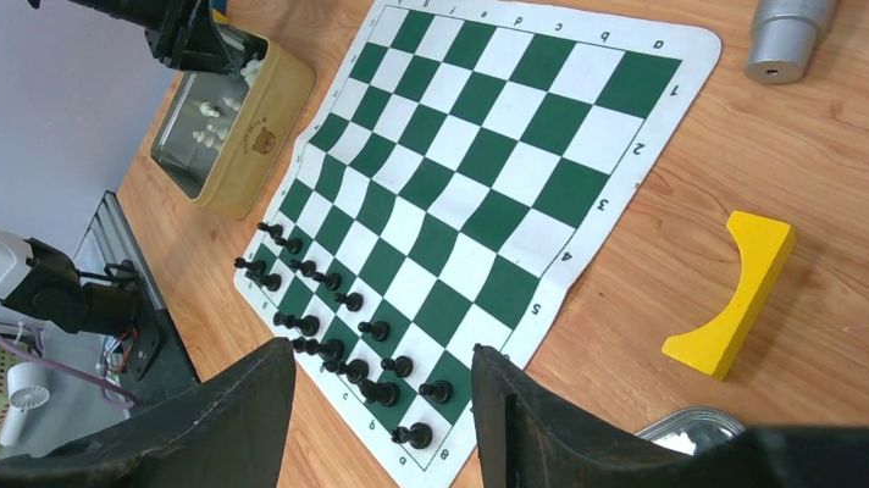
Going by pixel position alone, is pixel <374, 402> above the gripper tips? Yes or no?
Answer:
No.
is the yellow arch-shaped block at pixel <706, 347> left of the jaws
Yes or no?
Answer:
No.
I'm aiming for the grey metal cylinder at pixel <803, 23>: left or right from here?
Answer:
Right.
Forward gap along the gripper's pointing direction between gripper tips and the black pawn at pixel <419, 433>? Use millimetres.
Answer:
67 millimetres.
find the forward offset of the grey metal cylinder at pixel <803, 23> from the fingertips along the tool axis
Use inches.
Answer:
6.7 inches.
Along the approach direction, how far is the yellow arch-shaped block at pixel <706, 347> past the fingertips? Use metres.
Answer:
0.050 metres.
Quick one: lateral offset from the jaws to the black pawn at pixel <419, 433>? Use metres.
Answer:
Right by 0.018 metres.
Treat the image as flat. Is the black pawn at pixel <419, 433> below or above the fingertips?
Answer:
Below.
